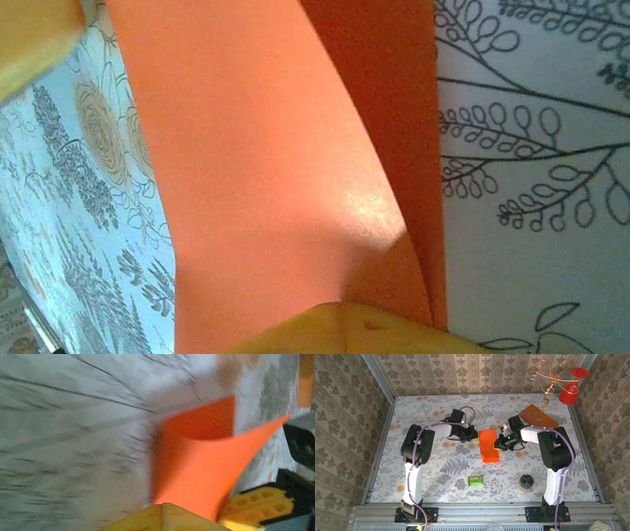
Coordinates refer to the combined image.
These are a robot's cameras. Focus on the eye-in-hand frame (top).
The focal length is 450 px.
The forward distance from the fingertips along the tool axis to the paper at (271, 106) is 1.2 centimeters.
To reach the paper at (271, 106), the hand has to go left.
